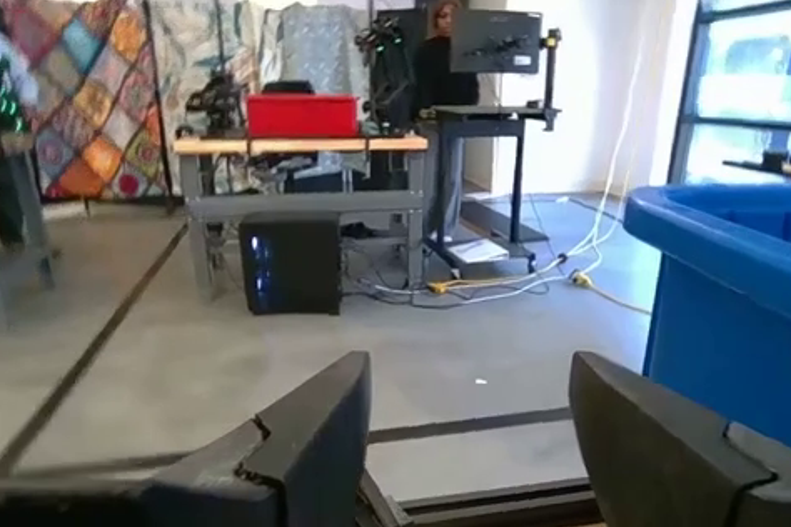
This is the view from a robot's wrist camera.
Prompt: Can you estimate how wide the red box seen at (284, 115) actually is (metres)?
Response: 0.207 m

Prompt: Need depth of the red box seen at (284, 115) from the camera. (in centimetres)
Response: 262.5 cm

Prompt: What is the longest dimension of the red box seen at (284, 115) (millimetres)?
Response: 527 mm

